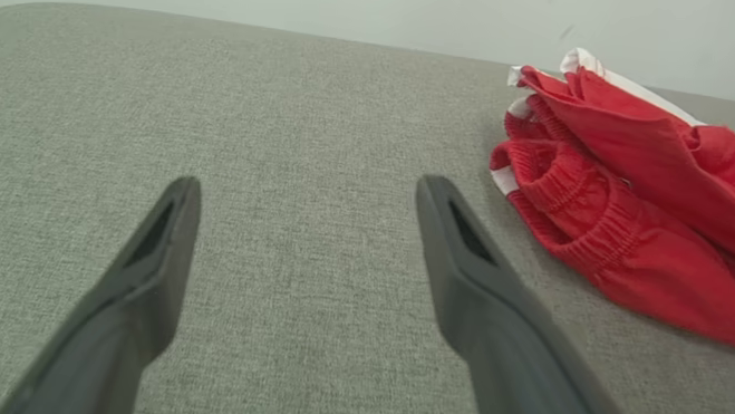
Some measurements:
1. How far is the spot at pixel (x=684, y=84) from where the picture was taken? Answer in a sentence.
That's 67.7 cm.
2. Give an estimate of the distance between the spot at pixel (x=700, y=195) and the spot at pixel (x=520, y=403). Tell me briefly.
roughly 20.0 cm
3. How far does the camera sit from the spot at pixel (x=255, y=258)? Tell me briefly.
Approximately 23.1 cm.
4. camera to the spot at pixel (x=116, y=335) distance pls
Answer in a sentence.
It's 7.0 cm away.
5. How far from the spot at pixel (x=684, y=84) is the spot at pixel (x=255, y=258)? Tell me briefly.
Somewhere around 64.0 cm.
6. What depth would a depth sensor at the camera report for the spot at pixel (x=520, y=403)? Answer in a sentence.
It's about 7.0 cm away.
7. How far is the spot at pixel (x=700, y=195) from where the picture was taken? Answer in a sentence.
The camera is 23.2 cm from the spot at pixel (x=700, y=195).
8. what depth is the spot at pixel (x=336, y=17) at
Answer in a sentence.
The camera is 60.5 cm from the spot at pixel (x=336, y=17).
